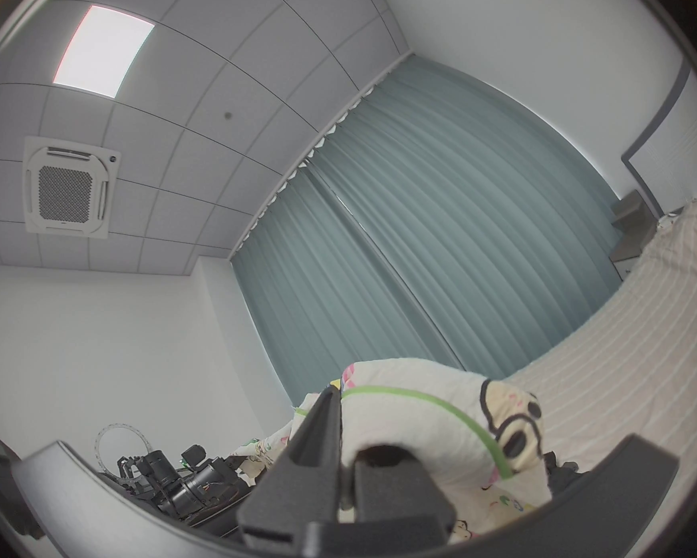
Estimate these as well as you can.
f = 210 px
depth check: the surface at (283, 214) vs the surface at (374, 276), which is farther the surface at (283, 214)
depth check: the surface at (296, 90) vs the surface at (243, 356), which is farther the surface at (243, 356)
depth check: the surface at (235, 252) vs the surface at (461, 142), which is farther the surface at (235, 252)
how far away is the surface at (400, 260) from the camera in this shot 1.50 m
